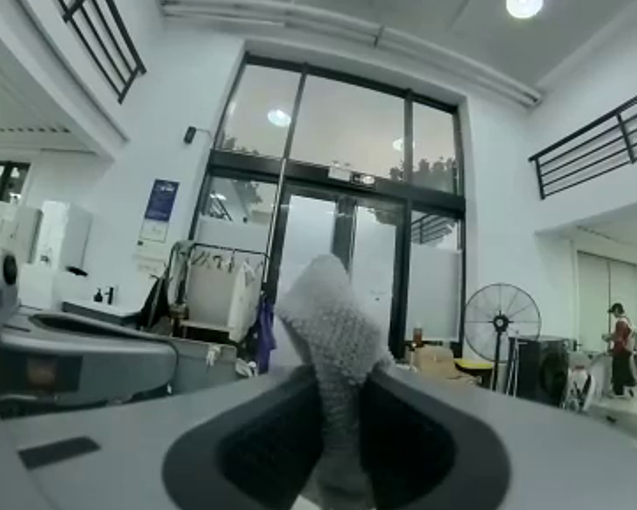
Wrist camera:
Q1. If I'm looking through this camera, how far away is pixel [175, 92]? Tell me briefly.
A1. Looks like 2.81 metres.

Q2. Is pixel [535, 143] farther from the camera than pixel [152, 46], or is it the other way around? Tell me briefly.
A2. Pixel [535, 143], it's more distant.

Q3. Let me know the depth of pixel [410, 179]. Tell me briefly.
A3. Close to 3.36 metres.

